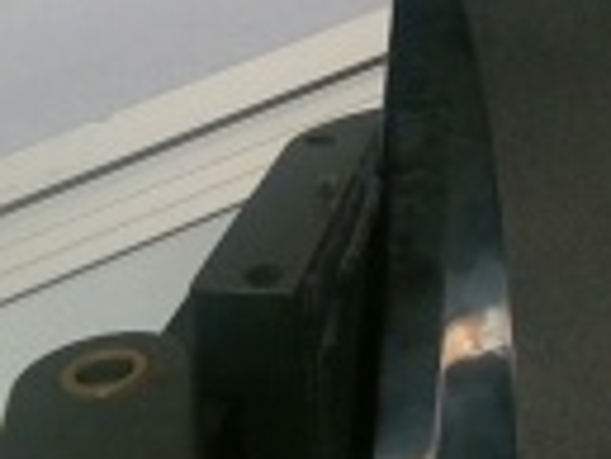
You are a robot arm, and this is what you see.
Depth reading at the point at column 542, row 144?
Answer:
8.1 centimetres
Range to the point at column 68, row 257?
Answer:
12.3 centimetres
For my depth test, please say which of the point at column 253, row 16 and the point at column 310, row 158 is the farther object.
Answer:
The point at column 253, row 16
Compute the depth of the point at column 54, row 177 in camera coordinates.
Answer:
12.5 centimetres
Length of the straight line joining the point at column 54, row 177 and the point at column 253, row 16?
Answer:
3.7 centimetres
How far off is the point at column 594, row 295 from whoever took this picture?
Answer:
7.4 centimetres
